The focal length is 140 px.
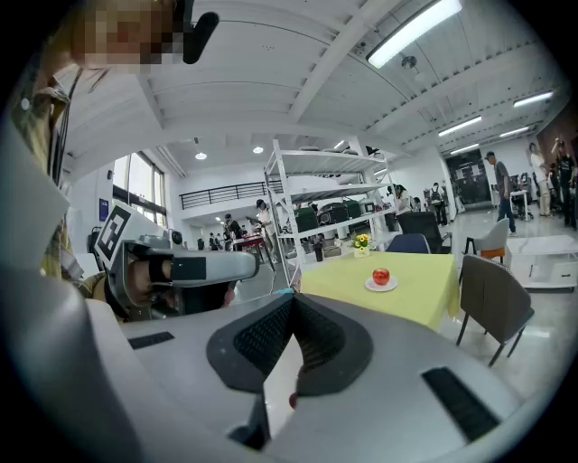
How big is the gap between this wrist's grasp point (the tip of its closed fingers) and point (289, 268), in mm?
1773

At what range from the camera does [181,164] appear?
202.37 inches

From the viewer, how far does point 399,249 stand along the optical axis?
103.1cm

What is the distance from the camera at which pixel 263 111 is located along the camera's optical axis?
1753 millimetres

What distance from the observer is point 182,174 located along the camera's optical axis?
5.70 metres

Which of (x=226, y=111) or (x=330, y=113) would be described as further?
(x=330, y=113)

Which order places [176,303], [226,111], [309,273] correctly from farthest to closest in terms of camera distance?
[226,111], [309,273], [176,303]

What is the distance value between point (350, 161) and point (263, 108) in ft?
5.20

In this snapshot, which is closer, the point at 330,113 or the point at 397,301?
the point at 397,301

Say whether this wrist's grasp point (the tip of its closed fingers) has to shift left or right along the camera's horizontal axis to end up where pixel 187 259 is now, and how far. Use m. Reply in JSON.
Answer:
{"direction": "left", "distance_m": 0.085}

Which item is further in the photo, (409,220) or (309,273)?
(409,220)

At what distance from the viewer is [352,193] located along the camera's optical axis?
2.20m

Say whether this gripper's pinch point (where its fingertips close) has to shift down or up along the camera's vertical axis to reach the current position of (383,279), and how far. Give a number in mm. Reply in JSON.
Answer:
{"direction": "down", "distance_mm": 180}

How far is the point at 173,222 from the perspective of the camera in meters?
4.98

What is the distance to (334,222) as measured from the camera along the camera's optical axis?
154.6 centimetres

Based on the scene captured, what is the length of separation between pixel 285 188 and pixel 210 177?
697.9 cm

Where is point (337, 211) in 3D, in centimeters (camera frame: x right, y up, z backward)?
(51.6, 19.3, -156.3)

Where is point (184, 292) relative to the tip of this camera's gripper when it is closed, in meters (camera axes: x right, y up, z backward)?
(-0.116, -0.021, -0.015)

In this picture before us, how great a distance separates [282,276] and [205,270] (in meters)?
2.48

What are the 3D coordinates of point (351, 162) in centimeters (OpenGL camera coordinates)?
(88.2, 99.0, -186.9)

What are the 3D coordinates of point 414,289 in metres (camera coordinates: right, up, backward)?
(0.497, -0.257, -0.425)

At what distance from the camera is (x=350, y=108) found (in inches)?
73.80

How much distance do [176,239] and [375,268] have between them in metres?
0.91

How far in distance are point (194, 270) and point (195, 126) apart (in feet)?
7.81

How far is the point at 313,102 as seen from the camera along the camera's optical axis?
1.71 m

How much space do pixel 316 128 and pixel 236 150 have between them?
4.99m

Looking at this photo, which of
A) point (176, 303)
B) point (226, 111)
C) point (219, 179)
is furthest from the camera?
point (219, 179)
